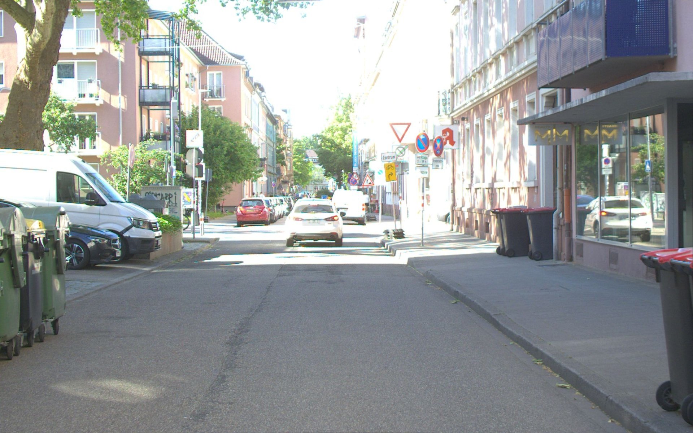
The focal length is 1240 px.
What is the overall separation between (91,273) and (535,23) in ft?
38.9

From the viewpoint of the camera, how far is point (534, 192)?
29529 millimetres

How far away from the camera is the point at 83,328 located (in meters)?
15.0

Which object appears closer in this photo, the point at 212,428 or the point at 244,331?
the point at 212,428

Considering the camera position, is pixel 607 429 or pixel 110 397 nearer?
pixel 607 429

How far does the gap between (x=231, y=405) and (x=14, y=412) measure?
1.60 meters

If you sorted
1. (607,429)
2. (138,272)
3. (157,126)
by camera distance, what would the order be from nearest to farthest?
(607,429), (138,272), (157,126)

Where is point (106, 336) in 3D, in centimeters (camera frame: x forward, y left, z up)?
(1402, 270, -140)

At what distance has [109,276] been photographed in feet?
81.6

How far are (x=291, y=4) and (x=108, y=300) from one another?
64.9 feet

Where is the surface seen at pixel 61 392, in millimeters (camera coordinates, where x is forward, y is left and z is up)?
(10010, 2291, -1446)

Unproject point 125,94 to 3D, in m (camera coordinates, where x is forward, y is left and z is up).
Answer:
(67.80, 12.00, 6.42)

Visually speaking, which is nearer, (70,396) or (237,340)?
(70,396)

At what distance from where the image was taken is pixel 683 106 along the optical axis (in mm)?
17131

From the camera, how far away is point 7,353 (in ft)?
35.6

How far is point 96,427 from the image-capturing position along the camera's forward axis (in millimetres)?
8334

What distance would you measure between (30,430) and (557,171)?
65.4 feet

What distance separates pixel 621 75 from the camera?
18.9 metres

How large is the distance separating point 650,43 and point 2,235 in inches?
378

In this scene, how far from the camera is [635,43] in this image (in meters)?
16.6

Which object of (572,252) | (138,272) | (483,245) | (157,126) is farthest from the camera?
(157,126)

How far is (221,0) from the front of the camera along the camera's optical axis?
4081 centimetres

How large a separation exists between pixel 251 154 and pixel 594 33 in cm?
6025
